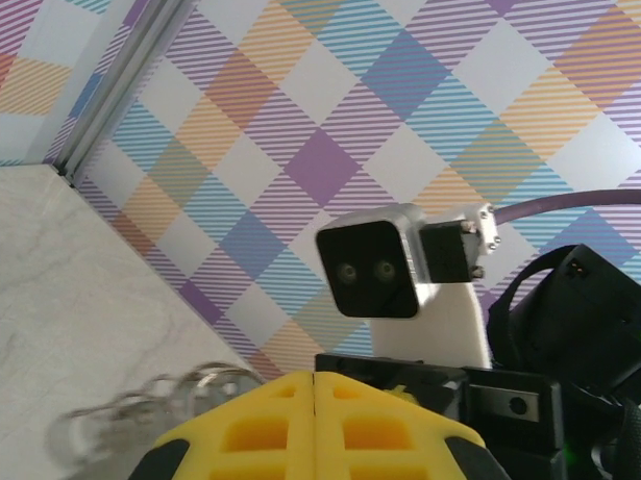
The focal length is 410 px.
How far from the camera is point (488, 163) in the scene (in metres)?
0.576

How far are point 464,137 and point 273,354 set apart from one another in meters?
0.470

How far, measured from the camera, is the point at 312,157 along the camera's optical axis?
63.1 cm

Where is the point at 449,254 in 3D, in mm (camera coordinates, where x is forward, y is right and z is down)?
(160, 50, 6)

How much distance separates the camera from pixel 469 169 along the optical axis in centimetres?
58.3

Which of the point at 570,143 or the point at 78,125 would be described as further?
the point at 78,125

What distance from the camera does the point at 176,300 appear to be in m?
0.642

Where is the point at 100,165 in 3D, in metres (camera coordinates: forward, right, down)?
(0.717, -0.392, -0.134)

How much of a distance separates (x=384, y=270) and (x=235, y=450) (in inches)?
4.17

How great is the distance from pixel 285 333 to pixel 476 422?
1.863ft

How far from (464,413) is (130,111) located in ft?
2.324

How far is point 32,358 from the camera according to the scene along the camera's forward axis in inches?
16.52

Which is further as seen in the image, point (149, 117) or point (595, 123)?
point (149, 117)

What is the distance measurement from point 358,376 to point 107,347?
1.403ft

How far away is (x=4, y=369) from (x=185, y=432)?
449mm

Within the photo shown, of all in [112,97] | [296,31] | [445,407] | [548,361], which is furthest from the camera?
[112,97]

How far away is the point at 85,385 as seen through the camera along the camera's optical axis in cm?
43.9

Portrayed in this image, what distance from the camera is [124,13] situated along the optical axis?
58.0cm

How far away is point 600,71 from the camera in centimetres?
51.9

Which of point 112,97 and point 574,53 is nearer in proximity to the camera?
point 574,53

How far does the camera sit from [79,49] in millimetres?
565

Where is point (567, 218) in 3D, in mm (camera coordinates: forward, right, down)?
(568, 341, -30)

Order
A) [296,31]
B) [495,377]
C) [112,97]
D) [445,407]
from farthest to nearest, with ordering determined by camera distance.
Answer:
[112,97], [296,31], [495,377], [445,407]
